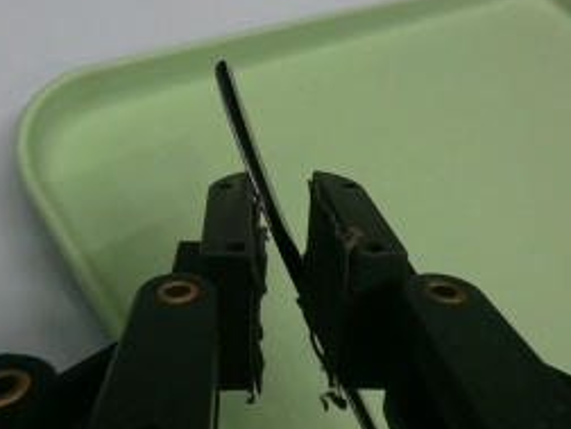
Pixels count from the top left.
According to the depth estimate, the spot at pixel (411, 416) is 7.2 centimeters from the camera.
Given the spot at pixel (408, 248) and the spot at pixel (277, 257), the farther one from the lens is the spot at pixel (408, 248).
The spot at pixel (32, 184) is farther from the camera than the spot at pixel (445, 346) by 5.7 centimeters.
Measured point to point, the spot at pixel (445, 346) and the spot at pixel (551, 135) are 23.0 centimeters apart.
